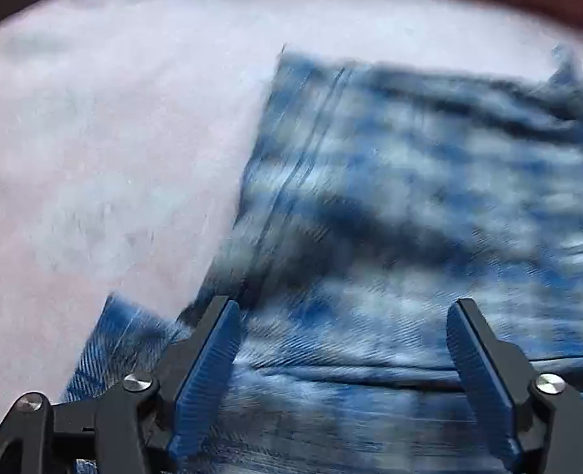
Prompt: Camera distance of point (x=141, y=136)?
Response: 224 millimeters

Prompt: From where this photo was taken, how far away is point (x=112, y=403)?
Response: 70 millimeters

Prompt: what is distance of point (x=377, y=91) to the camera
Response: 262 millimeters

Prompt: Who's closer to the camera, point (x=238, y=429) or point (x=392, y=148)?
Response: point (x=238, y=429)

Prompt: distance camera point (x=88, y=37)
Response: 342 millimeters

